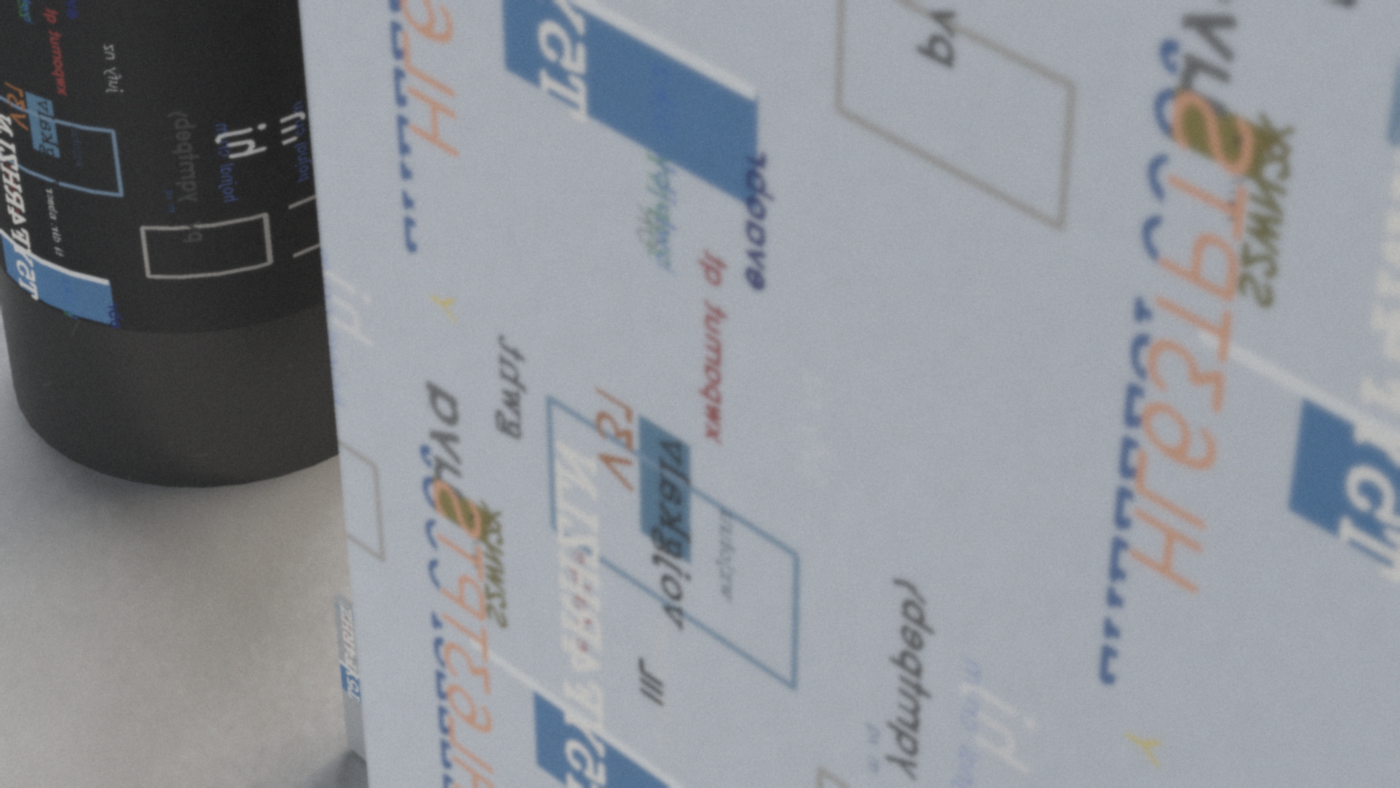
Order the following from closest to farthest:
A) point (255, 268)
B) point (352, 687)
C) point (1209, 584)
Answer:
1. point (1209, 584)
2. point (352, 687)
3. point (255, 268)

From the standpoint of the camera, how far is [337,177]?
1.349 ft

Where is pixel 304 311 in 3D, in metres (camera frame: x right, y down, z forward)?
(-0.079, -0.017, 0.676)

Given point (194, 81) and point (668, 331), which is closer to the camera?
point (668, 331)

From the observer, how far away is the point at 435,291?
407mm

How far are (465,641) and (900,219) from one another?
4.95 inches

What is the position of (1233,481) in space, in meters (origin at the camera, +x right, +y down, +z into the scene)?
(0.050, 0.008, 0.319)

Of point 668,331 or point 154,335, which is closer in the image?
point 668,331

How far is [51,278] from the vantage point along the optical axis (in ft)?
2.202

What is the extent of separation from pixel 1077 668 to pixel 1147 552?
2.2 centimetres

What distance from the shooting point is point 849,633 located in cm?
37.6

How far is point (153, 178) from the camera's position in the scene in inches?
25.47

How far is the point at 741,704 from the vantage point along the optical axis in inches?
15.71

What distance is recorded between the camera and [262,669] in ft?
2.138

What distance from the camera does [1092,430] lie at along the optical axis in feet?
1.083

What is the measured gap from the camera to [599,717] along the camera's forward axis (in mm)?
424

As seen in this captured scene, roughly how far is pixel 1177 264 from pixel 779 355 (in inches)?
2.47

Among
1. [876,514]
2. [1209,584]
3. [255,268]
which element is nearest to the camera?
[1209,584]

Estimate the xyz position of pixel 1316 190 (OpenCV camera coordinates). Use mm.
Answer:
(54, -18, 294)

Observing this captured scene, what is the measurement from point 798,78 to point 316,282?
347mm

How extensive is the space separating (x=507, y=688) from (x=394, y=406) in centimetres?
4.1
